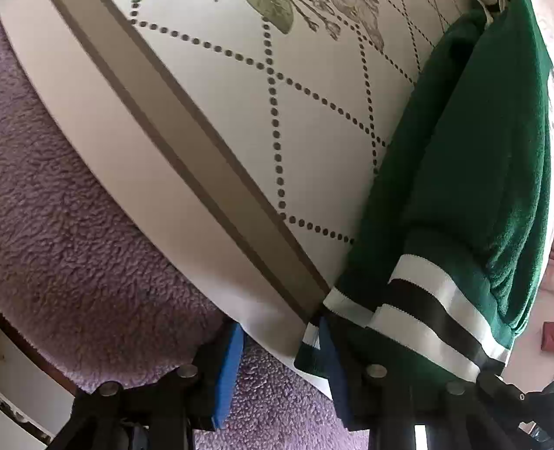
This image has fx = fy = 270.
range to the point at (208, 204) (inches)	3.6
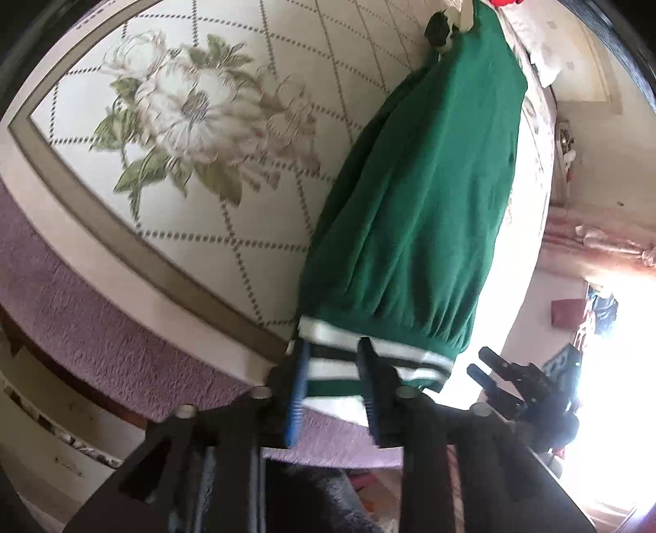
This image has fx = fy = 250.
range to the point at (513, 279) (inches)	16.0
